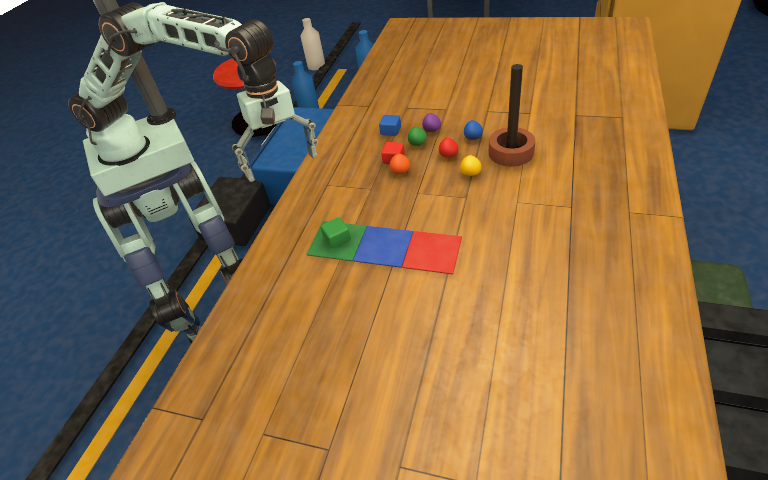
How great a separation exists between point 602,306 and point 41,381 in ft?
7.512

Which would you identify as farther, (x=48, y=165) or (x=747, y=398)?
(x=48, y=165)

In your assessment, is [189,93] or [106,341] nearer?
[106,341]

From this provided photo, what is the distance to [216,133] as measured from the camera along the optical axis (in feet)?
11.391

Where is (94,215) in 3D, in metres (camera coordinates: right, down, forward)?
(-1.690, -0.143, 2.995)

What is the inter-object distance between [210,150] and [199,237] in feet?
2.842

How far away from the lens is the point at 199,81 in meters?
4.047

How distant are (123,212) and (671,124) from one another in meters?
2.807

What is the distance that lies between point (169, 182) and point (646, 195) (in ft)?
4.595

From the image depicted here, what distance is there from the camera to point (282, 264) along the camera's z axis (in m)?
1.339

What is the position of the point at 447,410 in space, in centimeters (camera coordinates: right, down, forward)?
(12.5, 33.5, 100.8)

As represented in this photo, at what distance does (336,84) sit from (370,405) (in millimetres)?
3097

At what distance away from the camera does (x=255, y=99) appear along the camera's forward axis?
1007mm

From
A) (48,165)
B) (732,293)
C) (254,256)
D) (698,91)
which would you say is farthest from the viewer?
(48,165)

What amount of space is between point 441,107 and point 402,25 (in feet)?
2.366

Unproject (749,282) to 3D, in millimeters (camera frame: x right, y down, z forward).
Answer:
(1529, 178, 2146)

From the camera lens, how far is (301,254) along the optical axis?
1357 millimetres

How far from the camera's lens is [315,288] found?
1.268 m

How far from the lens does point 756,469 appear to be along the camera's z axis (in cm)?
133.2

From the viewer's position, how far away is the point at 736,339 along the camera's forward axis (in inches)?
62.05

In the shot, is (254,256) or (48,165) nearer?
(254,256)

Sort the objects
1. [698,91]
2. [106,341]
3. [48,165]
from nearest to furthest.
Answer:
1. [106,341]
2. [698,91]
3. [48,165]

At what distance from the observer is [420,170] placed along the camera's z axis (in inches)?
60.89
